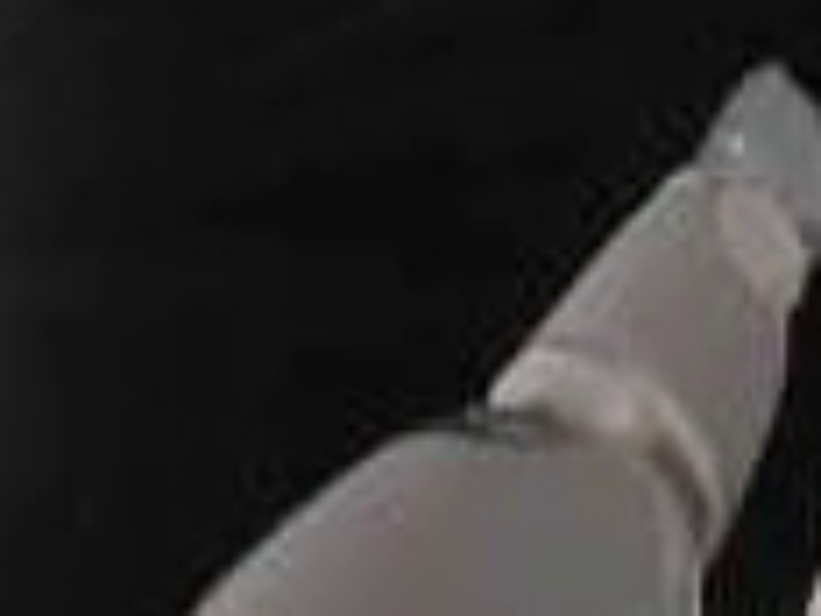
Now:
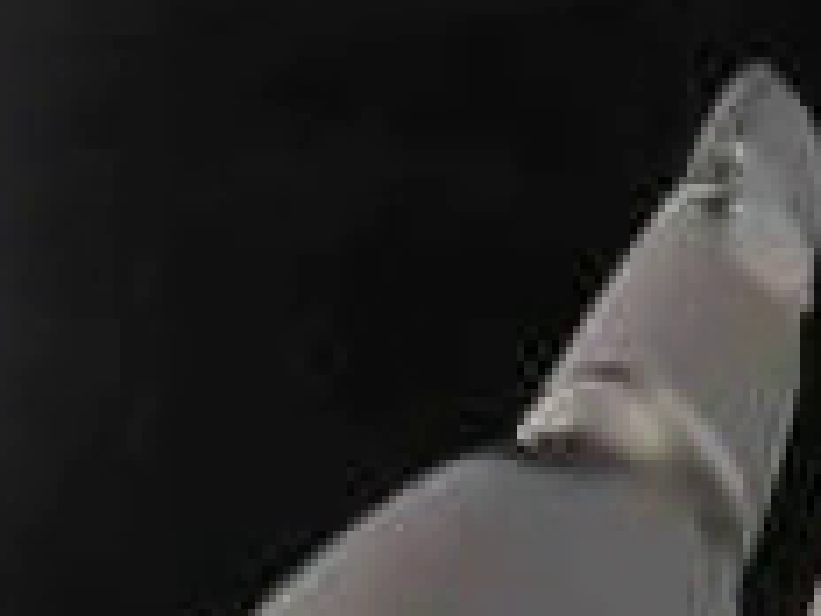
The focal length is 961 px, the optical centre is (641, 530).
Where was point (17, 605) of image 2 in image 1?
out of view
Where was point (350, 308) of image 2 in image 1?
[294, 424]
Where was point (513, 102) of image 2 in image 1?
[455, 232]
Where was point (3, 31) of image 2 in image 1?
out of view
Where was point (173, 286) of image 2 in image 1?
[120, 395]
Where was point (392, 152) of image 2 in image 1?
[338, 275]
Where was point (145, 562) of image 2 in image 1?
out of view
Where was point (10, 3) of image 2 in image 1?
out of view
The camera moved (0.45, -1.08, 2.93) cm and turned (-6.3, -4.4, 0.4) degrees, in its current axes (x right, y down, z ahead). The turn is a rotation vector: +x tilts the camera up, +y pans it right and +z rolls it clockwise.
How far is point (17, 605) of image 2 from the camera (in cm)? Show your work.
In image 1: out of view, so can't triangulate
Depth ≈ 85.5 cm
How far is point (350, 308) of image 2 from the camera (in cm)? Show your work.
In image 1: (294, 424)
Lens distortion: too large to triangulate
Depth ≈ 75.4 cm
